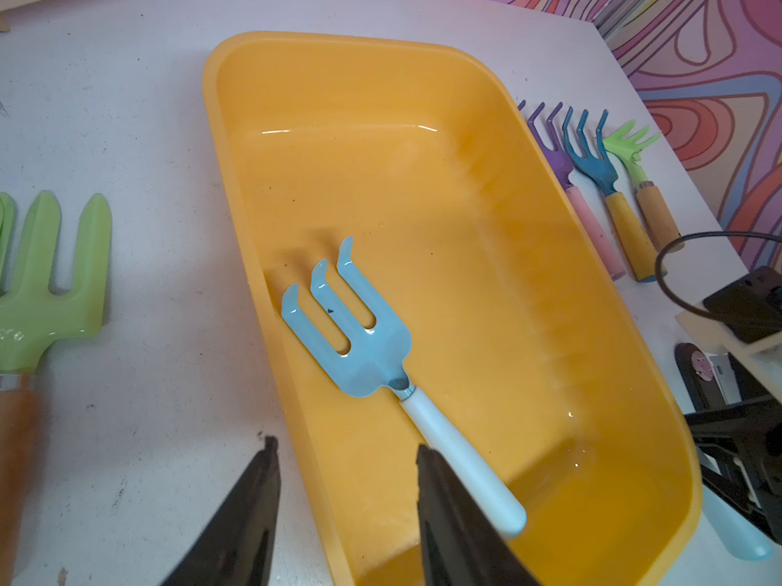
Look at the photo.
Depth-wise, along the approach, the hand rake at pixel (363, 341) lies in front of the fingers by 13.1 cm.
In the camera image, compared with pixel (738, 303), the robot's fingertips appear lower.
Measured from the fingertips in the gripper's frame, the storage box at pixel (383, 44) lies 2.9 cm right, 11.9 cm up and 23.9 cm forward.
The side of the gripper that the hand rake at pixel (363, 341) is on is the right.
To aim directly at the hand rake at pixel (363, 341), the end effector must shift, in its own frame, down.
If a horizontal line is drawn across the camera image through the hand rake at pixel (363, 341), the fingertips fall below it.
